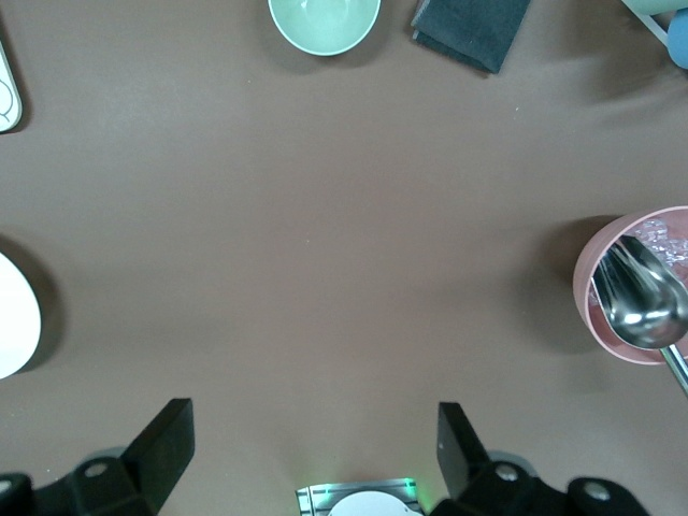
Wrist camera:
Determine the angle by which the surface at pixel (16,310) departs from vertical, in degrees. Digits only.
86
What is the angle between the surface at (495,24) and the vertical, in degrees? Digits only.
83
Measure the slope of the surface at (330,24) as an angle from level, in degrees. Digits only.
15
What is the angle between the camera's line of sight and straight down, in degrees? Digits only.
16
